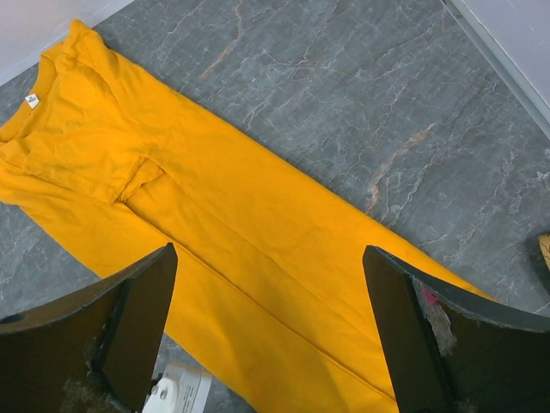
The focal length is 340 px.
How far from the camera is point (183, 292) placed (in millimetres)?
379

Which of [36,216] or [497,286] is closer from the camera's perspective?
[497,286]

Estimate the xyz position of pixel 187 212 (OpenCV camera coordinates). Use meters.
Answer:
(-0.101, 0.006, 0.396)

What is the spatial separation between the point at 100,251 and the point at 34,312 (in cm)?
36.6

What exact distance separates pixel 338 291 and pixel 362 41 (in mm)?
289

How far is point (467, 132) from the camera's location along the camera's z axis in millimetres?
355

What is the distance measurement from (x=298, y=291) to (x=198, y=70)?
30.1cm

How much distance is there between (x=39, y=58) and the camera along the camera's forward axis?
1.591 ft

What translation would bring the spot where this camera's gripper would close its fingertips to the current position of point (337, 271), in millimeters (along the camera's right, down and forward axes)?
(68, 45, 198)

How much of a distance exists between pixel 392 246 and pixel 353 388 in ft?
0.476

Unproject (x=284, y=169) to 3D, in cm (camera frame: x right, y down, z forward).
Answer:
(1.2, -4.2, 38.2)

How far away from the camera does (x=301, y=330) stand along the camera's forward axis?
1.145 feet

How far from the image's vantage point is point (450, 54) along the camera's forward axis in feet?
1.222

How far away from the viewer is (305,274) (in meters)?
0.356

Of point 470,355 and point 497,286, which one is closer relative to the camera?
point 470,355

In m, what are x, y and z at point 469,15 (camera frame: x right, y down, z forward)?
(0.222, -0.216, 0.376)

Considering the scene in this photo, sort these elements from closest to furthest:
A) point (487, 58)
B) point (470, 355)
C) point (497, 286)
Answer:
point (470, 355) < point (497, 286) < point (487, 58)

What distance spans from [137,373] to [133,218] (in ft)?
1.066

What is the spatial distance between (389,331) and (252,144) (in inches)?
12.05

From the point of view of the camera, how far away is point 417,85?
374mm

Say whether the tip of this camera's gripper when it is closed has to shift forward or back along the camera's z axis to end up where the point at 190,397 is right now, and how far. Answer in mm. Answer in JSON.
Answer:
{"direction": "forward", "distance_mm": 89}

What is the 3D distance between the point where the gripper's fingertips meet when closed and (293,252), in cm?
21.8

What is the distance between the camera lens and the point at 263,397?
345 mm

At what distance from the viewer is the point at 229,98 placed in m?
0.415

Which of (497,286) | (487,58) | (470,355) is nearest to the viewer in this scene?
(470,355)

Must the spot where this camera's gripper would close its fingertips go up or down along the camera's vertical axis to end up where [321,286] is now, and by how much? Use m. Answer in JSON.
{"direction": "down", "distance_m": 0.061}

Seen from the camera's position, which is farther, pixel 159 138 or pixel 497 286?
pixel 159 138
